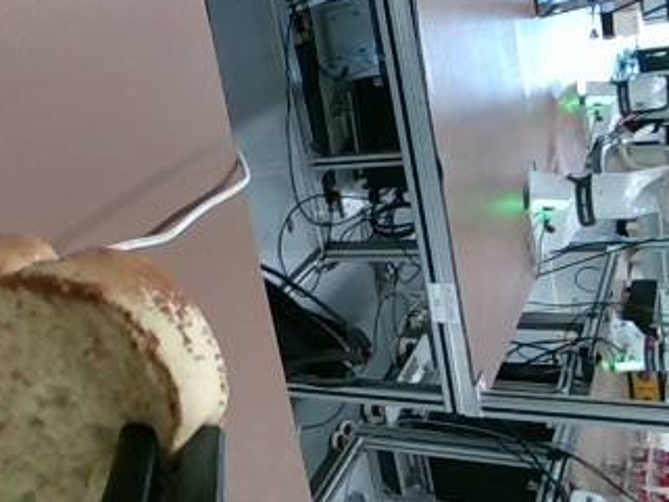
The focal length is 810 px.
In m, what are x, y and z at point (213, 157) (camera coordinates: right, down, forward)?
(-0.118, -0.091, 0.772)

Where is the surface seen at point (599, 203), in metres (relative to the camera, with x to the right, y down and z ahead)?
(0.613, -0.117, 1.983)

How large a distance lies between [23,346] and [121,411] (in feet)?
0.075

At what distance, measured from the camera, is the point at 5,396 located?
6.07 inches

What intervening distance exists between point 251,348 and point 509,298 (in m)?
1.091

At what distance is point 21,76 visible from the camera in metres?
0.551

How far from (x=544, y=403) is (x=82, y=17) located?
1338mm

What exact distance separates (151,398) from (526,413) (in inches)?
63.05

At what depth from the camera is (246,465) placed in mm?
820

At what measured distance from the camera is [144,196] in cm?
67.9

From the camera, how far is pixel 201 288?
2.455 feet

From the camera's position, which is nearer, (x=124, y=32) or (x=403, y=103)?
(x=124, y=32)

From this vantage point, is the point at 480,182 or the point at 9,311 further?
the point at 480,182

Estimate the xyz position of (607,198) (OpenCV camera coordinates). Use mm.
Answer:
(627, -126, 1969)

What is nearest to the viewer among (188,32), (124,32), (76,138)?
(76,138)

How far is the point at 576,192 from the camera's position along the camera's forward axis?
6.551 ft

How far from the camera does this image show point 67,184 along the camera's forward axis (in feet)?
1.951

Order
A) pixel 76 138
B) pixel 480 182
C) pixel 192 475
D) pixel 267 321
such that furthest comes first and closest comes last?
pixel 480 182, pixel 267 321, pixel 76 138, pixel 192 475

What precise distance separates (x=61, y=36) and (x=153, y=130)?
127 mm

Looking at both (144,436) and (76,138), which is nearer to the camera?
(144,436)

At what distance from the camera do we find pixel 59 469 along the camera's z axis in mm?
156

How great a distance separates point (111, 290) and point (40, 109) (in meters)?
0.470

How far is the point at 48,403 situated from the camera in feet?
0.500
